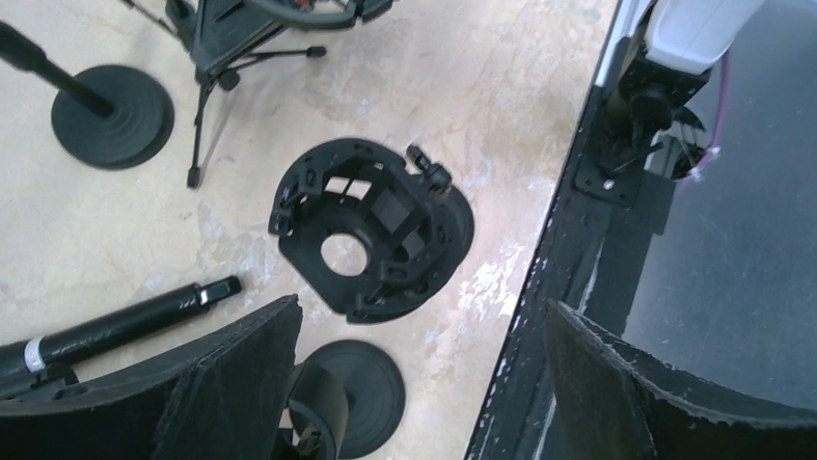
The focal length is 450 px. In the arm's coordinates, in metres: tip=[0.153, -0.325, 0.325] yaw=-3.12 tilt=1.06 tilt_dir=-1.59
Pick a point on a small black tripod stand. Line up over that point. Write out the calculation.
Small black tripod stand: at (221, 30)
Going straight down, the gripper lands at: (413, 324)
Gap right in the image: about -0.144 m
Gap up in the image: about 0.203 m
Image right, in the arm's axes = (cos(yaw), sin(yaw)) = (cos(-3.12), sin(-3.12)) = (-1.000, -0.022)
Image up, in the arm's axes = (-sin(yaw), cos(yaw)) = (0.022, -1.000)
Move = gap right * image right + gap up * image up = -0.144 * (-1.000, -0.022) + 0.203 * (0.022, -1.000) = (0.148, -0.200) m
Target = tip + move = (0.153, -0.325) + (0.148, -0.200) = (0.301, -0.525) m
Distance to move = sqrt(0.148^2 + (-0.200)^2) = 0.249 m
Already lined up (within 0.02 m)? 0.249 >= 0.02, so no
